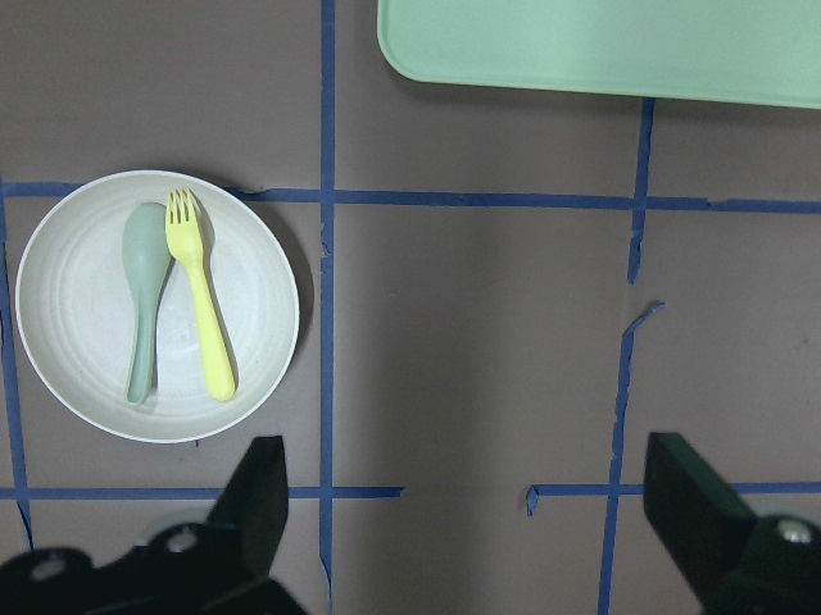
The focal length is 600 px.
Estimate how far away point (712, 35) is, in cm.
44.1
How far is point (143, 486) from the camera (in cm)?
48.1
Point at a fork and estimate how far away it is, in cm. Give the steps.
Position in the image: (184, 237)
Opposite edges: (175, 190), (220, 400)
Apparent size = sqrt((220 - 175)^2 + (400 - 190)^2) = 215 px
True size ≈ 15.8 cm
Distance from the camera = focal length * true size / apparent size = 600 * 15.8 / 215 = 44.1 cm
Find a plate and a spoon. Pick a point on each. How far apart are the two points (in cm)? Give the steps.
Plate: at (72, 300), depth ≈ 44.4 cm
Spoon: at (146, 256), depth ≈ 42.9 cm
Difference across the image ≈ 7.0 cm
Depth difference = 44.4 - 42.9 = 1.5 cm
Distance = sqrt(difference across the image^2 + depth difference^2) = sqrt(7.0^2 + 1.5^2) = 7.2 cm
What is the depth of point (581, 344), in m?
0.480
